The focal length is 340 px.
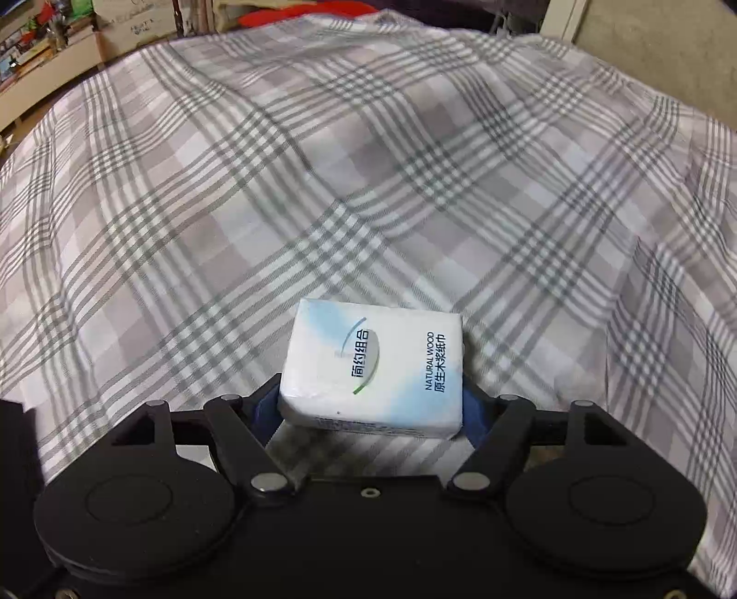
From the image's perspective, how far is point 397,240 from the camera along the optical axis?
197 millimetres

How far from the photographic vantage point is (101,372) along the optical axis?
5.95 inches

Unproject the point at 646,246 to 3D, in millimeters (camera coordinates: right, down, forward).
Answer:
(236, -47, 223)

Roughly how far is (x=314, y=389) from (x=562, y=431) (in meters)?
0.083

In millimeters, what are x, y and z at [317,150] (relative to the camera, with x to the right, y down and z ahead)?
(-35, -96, 203)

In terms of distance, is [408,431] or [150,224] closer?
[408,431]

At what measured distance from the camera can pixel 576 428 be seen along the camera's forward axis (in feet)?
0.243

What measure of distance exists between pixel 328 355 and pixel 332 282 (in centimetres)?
6.7

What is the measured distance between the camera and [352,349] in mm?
124

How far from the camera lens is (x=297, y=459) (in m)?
0.136

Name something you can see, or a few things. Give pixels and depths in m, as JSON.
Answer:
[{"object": "plaid cloth", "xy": [323, 184], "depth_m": 0.205}]

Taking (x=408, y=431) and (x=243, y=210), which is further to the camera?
(x=243, y=210)

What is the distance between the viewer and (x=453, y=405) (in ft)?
0.385

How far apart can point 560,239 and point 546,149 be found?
0.101 meters

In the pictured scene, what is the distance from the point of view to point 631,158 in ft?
0.717

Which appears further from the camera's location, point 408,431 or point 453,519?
point 408,431

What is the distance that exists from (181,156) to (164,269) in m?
0.085

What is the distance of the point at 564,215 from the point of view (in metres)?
0.220
